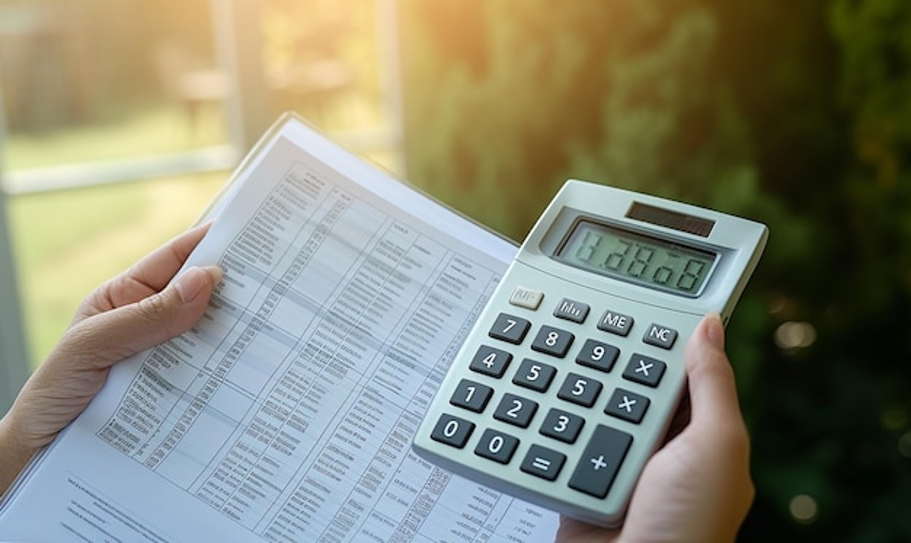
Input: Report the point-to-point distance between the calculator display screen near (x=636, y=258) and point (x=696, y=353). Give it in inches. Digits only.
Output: 2.9
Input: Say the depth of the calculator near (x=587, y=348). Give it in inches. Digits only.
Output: 27.3
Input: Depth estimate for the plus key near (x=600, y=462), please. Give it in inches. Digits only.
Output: 25.6
